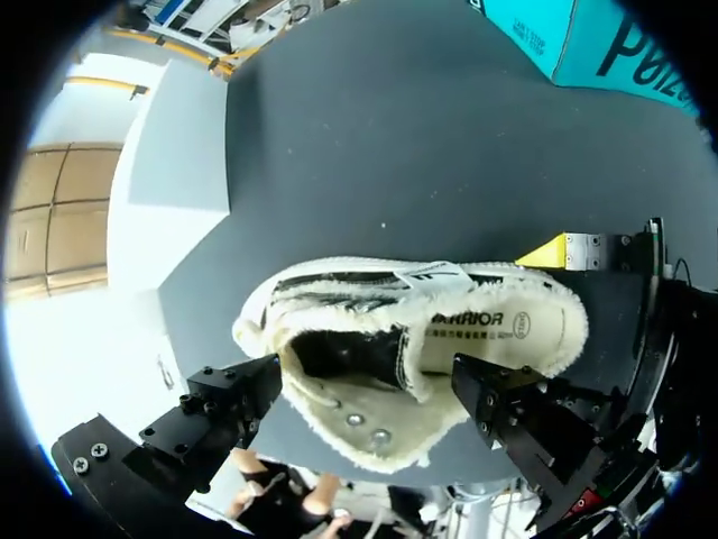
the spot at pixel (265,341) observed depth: 5 inches
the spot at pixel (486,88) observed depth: 5 inches
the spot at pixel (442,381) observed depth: 5 inches
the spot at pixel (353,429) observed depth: 4 inches
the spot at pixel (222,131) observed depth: 10 inches
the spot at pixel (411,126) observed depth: 7 inches
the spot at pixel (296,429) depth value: 10 inches
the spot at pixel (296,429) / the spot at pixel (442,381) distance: 9 inches
